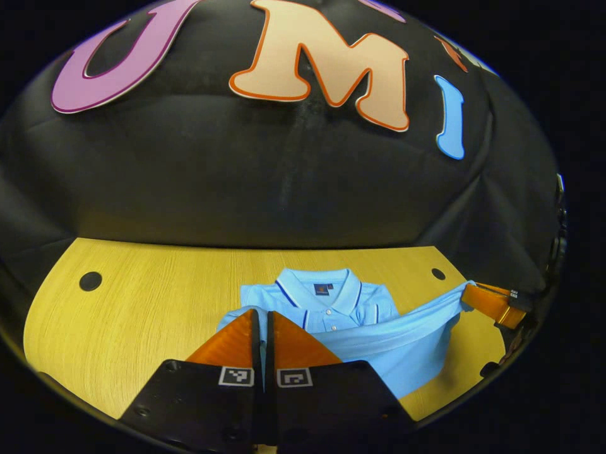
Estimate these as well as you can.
checking depth order, the point at (152, 229) or the point at (432, 181) nearer the camera?
(A) the point at (432, 181)
(B) the point at (152, 229)
B
checking depth order, the point at (394, 265) or the point at (229, 232) nearer the camera?
(A) the point at (229, 232)
(B) the point at (394, 265)
A
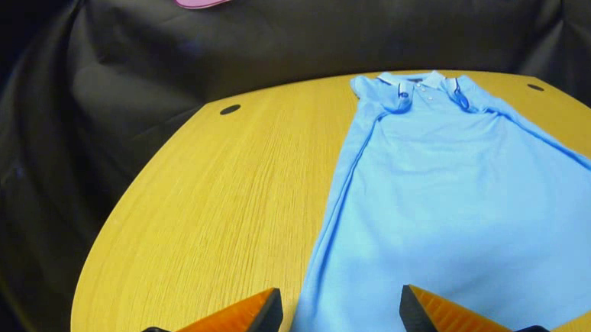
checking depth order, the point at (300, 269) or the point at (176, 209) nearer the camera?
(A) the point at (176, 209)
(B) the point at (300, 269)
B
checking depth order, the point at (222, 181) or the point at (449, 74) nearer the camera?
(A) the point at (222, 181)
(B) the point at (449, 74)
A
